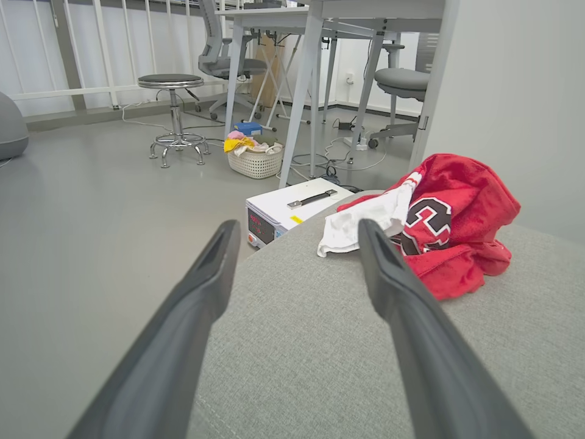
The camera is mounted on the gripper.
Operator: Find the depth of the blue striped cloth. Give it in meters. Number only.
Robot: not in this picture
Operator: does the white basket sit further than 0.75 m away from the lens
Answer yes or no.
Robot: yes
Operator: Let me know the depth of the spot at [108, 77]. Give it in meters. Number only.
Robot: 2.30
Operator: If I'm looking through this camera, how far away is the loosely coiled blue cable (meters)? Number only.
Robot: no loosely coiled blue cable visible
Operator: I want to know how far the spot at [186, 101] is from the camera. Give it in meters. Number only.
Robot: 2.90
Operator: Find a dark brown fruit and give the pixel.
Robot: not visible
